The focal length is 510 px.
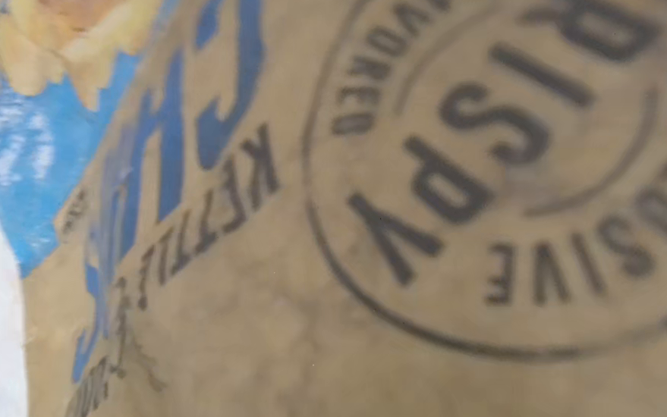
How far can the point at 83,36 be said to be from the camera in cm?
13.5

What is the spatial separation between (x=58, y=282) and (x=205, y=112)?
88 millimetres

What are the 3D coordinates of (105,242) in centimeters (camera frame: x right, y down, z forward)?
(-5.8, 0.8, 12.1)

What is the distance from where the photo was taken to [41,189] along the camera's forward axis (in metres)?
0.150

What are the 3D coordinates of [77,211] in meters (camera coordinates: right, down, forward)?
(-0.079, 0.001, 0.144)

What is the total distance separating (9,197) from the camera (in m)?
0.154

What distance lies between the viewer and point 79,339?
130 mm

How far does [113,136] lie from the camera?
0.129 meters

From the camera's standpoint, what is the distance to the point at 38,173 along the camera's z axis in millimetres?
149

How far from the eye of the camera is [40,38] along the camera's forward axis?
14.1cm

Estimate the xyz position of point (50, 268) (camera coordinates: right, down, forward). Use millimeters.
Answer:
(-93, 18, 150)

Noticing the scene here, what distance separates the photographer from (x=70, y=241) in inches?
5.74

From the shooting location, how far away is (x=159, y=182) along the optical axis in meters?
0.104

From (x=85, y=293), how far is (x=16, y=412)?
4.70 inches
